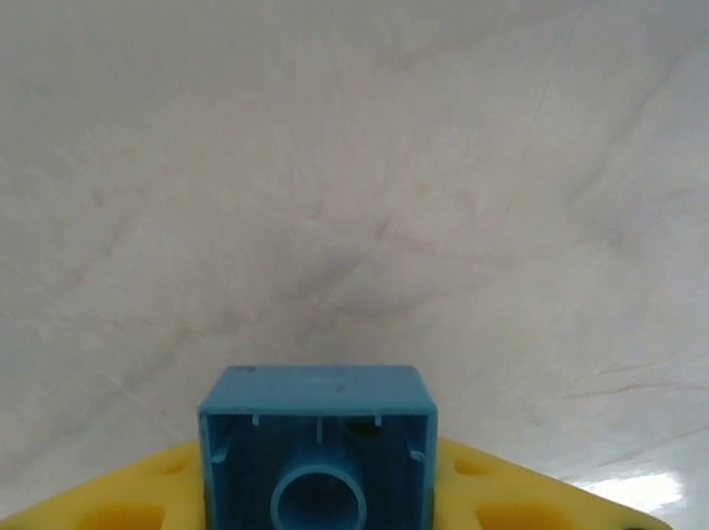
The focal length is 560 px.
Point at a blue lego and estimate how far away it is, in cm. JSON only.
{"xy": [318, 452], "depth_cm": 7.5}
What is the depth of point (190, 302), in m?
0.125
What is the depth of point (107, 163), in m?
0.126
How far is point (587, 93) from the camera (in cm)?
12.3
